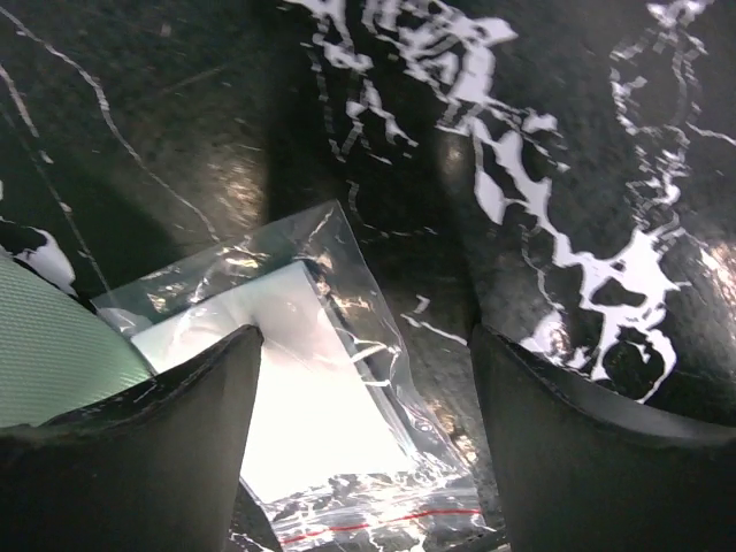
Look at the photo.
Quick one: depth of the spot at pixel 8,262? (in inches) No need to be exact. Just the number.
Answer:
5
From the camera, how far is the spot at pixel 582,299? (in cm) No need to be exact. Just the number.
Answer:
14
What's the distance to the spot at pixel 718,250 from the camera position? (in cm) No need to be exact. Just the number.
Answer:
14
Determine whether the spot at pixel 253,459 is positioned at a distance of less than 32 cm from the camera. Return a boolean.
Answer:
true
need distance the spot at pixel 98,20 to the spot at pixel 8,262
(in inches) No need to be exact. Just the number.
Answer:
3
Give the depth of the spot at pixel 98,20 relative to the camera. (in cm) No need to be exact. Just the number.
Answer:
11
